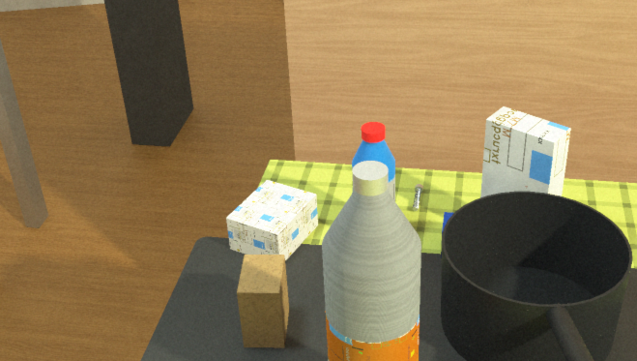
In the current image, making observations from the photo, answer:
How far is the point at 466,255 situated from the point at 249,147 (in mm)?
1999

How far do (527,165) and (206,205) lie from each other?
1.781m

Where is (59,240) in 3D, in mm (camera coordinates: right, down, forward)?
(-802, 186, 2573)

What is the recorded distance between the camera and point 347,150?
1517 mm

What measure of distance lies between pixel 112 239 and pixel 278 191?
154.7cm

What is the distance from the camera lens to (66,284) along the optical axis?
2400 millimetres

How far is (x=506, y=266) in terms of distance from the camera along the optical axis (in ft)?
3.499

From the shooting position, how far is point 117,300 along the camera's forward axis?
7.653 ft

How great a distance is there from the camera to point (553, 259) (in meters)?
1.044

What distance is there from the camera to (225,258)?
111.0 centimetres

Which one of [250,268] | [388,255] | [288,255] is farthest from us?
[288,255]

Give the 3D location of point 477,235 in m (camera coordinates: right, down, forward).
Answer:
(0.192, 0.067, 1.026)

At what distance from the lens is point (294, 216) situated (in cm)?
109.1

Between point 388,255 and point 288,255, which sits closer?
point 388,255

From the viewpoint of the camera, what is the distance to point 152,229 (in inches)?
102.24

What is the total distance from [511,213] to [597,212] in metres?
0.101

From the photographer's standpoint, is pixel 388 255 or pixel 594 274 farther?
pixel 594 274

